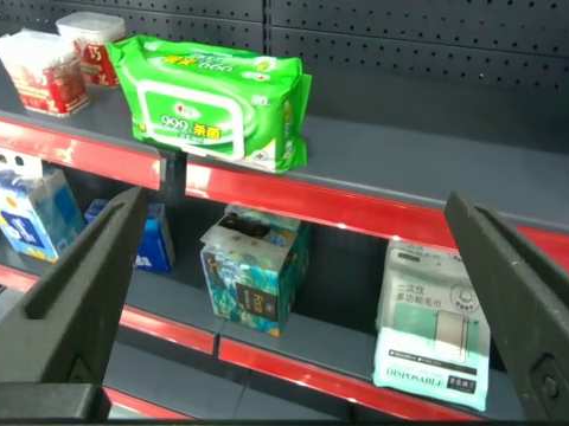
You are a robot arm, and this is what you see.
range delta the spot at pixel column 407, row 279 minus the spot at pixel column 525, row 85: 0.12 m.
deeper of the spot at pixel column 566, row 199 and the spot at pixel column 328, row 340: The spot at pixel column 328, row 340.
the spot at pixel column 548, row 154 to the spot at pixel column 407, row 279 dist: 0.30 m.
closer one (the spot at pixel column 548, row 154, the spot at pixel column 167, row 62): The spot at pixel column 167, row 62.
